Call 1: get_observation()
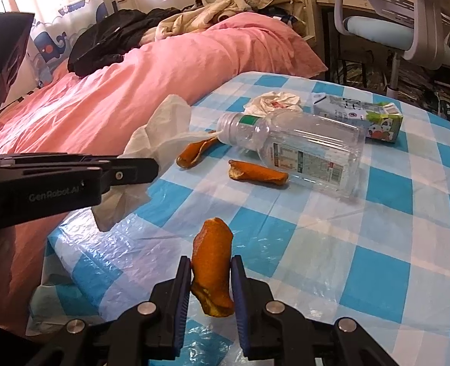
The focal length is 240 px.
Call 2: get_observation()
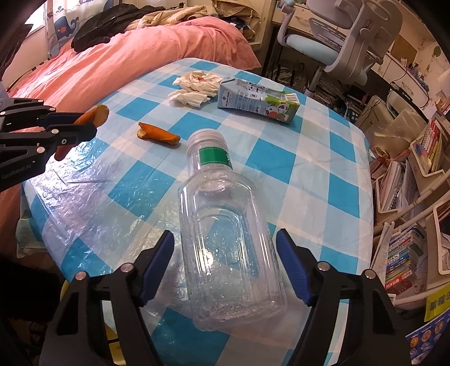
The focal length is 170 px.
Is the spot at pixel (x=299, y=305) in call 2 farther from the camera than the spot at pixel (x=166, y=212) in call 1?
No.
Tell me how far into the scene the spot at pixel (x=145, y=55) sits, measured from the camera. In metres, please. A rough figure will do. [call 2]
0.30 metres.
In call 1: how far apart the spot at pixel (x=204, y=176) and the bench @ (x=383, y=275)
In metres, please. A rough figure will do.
0.20 metres.
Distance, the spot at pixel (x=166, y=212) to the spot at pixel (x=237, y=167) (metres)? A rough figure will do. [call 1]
0.09 metres.
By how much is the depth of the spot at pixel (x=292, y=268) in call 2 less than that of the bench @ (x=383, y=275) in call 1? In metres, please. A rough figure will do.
0.06 metres.
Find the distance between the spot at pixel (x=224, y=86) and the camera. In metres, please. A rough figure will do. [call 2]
0.22 metres.
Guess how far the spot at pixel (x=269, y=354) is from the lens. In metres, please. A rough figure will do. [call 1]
0.06 metres.
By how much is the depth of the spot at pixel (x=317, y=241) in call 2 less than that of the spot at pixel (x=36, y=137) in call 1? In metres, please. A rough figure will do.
0.25 metres.
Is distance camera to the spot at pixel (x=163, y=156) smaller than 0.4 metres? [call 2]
Yes.
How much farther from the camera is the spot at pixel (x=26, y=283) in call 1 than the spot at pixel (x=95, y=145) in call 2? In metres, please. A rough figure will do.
0.03 metres.
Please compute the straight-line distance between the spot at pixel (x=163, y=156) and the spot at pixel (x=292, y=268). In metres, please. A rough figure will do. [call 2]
0.17 metres.
